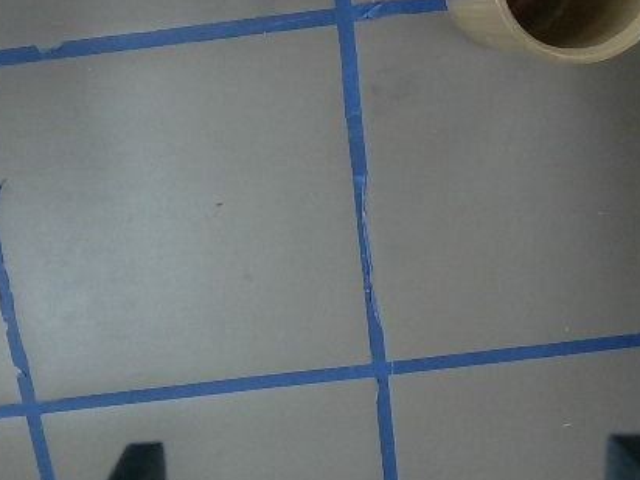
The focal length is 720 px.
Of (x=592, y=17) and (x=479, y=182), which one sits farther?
(x=479, y=182)

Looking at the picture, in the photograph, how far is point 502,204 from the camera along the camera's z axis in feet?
1.546

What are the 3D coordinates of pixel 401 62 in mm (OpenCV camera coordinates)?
(51, -110, 444)

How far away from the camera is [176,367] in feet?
1.666

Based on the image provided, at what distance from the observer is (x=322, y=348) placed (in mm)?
503

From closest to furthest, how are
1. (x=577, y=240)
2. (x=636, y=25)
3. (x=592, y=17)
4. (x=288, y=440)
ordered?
(x=636, y=25) < (x=592, y=17) < (x=577, y=240) < (x=288, y=440)

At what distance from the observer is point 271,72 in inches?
17.55

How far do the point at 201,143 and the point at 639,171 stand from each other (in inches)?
11.16

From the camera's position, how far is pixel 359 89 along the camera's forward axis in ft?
1.473

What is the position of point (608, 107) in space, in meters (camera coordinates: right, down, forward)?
(0.183, -0.084, 0.451)

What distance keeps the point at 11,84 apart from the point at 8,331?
0.169m

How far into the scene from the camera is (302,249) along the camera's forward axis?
18.95 inches

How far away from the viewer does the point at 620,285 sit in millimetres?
488

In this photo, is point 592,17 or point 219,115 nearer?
point 592,17

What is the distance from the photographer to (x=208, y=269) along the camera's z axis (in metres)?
0.486

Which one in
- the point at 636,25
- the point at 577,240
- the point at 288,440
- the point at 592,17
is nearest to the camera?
the point at 636,25

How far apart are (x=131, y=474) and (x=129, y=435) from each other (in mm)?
417

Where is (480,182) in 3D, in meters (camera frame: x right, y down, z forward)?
(0.104, -0.037, 0.467)

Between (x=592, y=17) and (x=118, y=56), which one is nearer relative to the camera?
(x=592, y=17)

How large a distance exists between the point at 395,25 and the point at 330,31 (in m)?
0.040

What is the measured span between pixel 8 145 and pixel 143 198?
0.091 meters

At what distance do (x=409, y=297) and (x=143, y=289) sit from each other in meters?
0.179

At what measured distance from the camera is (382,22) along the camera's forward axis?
43.6cm
